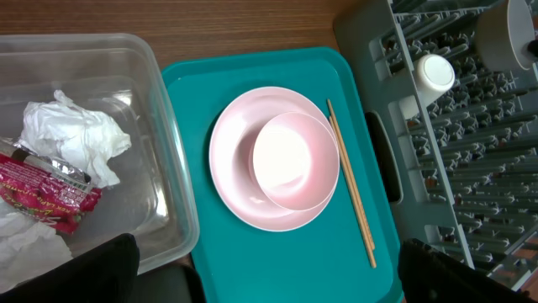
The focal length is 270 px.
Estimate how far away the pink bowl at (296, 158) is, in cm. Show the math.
Real size ≈ 12.2 cm
Edge pixels: (295, 113), (295, 209)
Size in pixels = 209 - 113 = 96 px
Depth = focal length · real size / size in pixels = 270 · 12.2 / 96 = 34.3 cm
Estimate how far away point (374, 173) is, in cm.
43.2
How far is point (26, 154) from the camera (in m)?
0.222
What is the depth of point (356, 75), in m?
0.436
